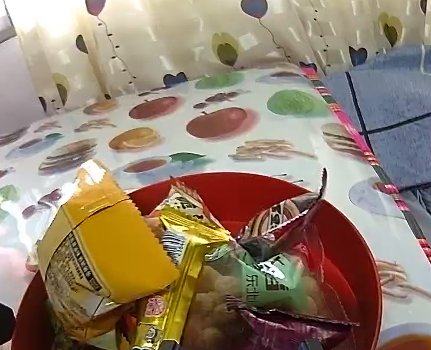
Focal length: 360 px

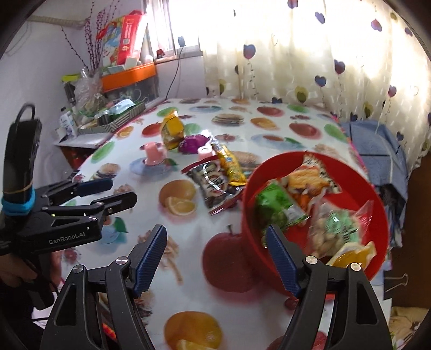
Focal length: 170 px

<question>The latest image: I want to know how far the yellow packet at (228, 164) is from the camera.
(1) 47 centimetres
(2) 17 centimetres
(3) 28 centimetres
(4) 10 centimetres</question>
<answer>3</answer>
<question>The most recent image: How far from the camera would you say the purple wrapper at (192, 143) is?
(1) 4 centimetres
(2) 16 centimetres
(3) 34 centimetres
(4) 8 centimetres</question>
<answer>3</answer>
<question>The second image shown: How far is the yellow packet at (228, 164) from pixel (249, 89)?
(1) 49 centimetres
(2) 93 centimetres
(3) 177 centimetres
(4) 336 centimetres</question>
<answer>1</answer>
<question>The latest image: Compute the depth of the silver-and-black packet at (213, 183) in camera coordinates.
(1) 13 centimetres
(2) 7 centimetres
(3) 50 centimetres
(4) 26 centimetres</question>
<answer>4</answer>
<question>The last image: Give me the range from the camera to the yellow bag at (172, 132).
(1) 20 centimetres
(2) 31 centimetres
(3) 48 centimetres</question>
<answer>2</answer>
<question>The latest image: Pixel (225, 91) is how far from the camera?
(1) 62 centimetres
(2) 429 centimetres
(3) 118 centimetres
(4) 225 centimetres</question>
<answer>1</answer>
